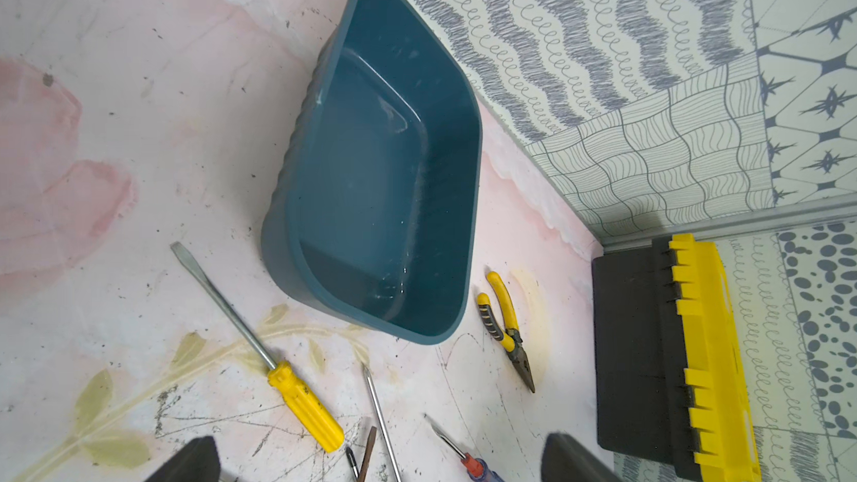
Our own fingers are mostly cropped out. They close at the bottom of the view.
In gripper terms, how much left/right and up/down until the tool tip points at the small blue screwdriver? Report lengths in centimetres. Along its own axes, the gripper should go toward the small blue screwdriver by 10 cm right and 24 cm down.
